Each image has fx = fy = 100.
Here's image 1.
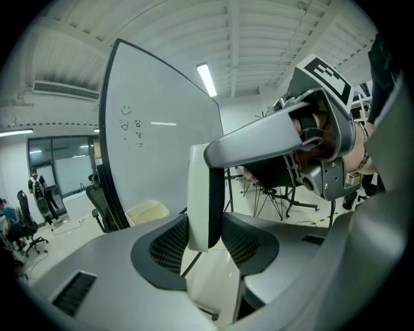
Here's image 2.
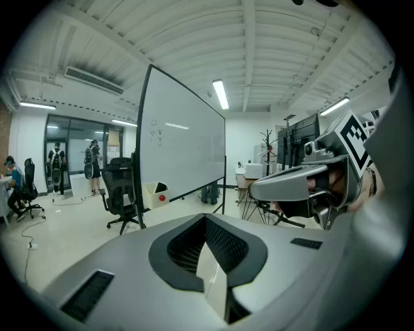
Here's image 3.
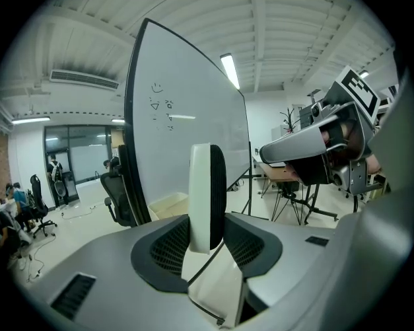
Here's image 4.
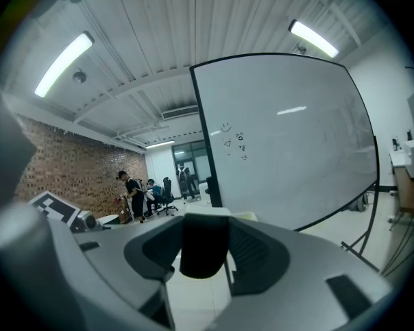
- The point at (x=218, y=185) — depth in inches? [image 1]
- ~4.1 inches
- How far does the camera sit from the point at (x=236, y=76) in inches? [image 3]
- ~62.9 inches
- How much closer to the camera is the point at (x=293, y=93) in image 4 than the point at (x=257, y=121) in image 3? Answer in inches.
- 94.3 inches
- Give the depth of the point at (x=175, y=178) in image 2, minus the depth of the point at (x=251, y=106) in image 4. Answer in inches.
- 10.8 inches
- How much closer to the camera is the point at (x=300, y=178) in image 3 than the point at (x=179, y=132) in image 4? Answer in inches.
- 132.2 inches
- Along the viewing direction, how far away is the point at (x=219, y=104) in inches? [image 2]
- ~118.9 inches
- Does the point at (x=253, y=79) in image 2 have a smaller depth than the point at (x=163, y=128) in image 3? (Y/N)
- N
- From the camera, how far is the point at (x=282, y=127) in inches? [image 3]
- ~75.2 inches
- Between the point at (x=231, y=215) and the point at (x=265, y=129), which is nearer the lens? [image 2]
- The point at (x=231, y=215)
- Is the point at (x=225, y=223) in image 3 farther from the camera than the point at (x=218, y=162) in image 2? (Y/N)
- N
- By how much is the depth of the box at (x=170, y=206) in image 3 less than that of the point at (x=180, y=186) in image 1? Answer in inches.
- 9.5 inches
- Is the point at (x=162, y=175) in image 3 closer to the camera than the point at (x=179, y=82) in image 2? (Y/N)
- Y
